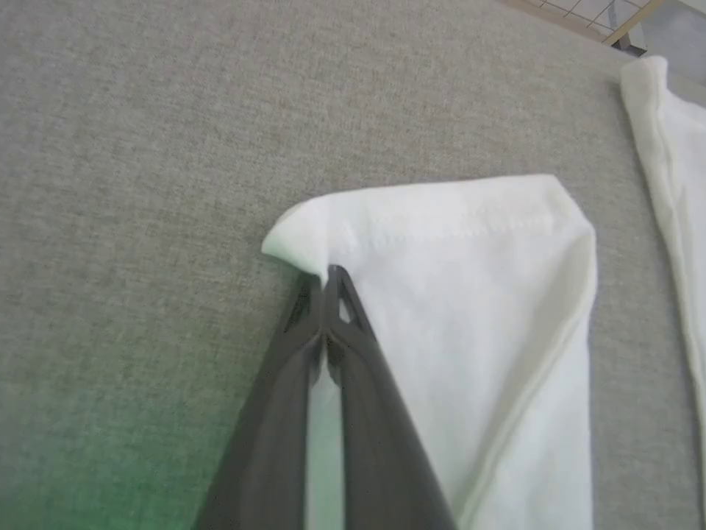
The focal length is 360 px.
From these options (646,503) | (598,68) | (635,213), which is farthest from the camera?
(598,68)

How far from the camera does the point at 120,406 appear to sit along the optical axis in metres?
0.085

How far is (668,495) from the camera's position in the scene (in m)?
0.118

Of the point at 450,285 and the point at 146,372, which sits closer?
the point at 146,372

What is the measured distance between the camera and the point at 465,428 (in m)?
0.107

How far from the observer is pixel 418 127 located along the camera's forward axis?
0.423ft

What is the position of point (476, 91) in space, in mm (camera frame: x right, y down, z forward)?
(47, -66, 141)

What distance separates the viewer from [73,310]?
87 mm

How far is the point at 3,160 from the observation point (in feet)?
0.301

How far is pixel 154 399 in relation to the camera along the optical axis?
8.7 centimetres

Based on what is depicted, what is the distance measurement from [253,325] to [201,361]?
0.054ft

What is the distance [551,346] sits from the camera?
4.67 inches

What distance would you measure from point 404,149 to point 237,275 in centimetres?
7.0

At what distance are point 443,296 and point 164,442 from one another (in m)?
0.087

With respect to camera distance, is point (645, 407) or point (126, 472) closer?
point (126, 472)

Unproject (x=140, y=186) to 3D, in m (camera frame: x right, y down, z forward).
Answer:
(-0.063, -0.023, 0.099)

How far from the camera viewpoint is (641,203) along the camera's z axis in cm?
14.5

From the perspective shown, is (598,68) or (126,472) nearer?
(126,472)

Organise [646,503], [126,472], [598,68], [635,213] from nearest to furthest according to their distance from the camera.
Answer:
1. [126,472]
2. [646,503]
3. [635,213]
4. [598,68]

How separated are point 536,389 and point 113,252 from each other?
12.8 centimetres

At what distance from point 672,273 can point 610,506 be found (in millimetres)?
83

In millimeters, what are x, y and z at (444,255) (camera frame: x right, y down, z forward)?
(29, -3, 118)

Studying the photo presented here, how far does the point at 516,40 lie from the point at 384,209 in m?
0.107
